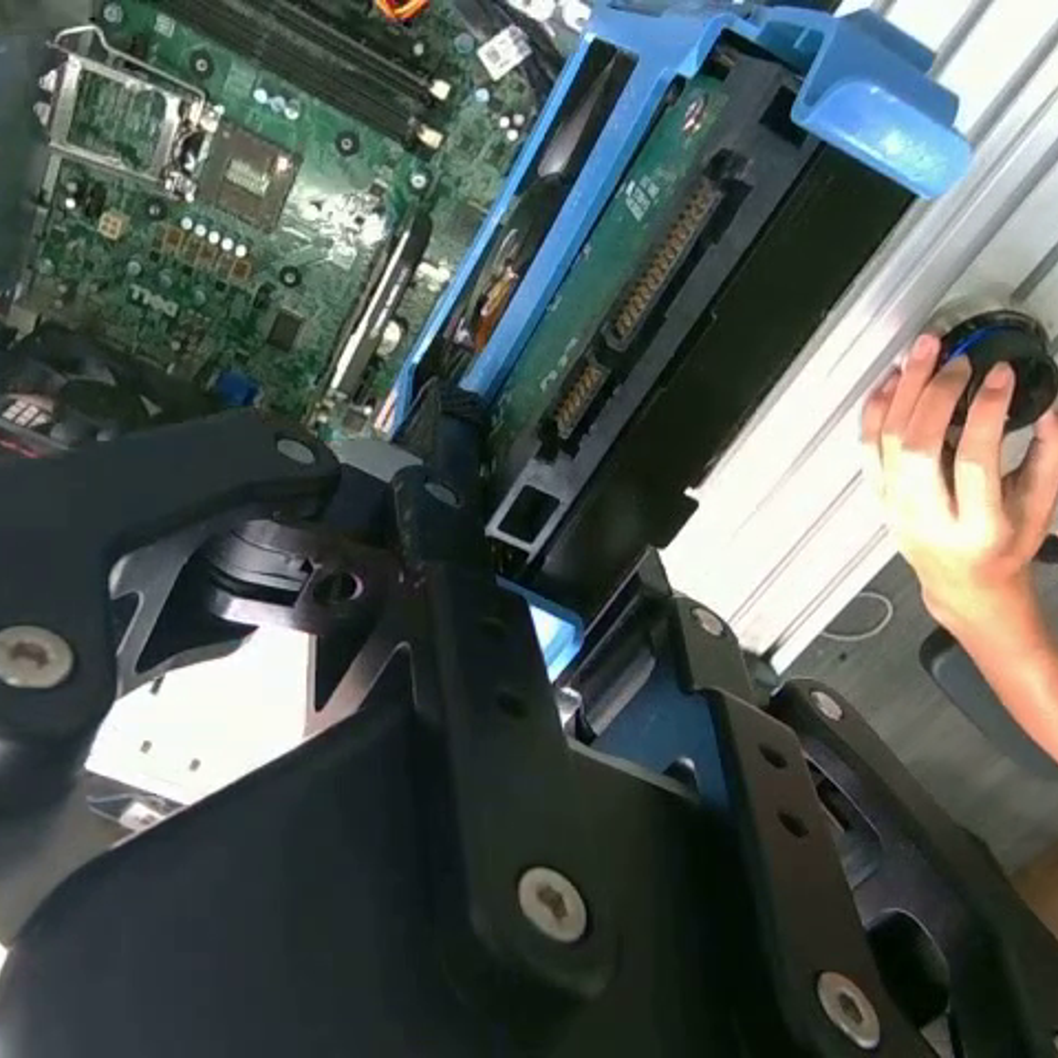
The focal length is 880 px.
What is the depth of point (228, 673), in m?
0.640
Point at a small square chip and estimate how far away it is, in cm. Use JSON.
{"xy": [250, 175], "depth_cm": 43.2}
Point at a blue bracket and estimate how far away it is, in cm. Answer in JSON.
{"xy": [867, 100], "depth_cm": 9.3}
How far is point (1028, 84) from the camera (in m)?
0.418
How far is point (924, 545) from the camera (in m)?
0.503
